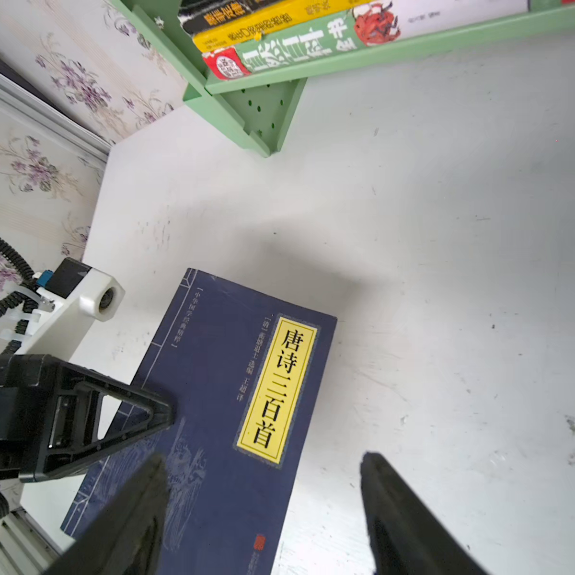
* **side shift to align with the bottom book at pixel (x=236, y=356):** 1.5 centimeters to the left
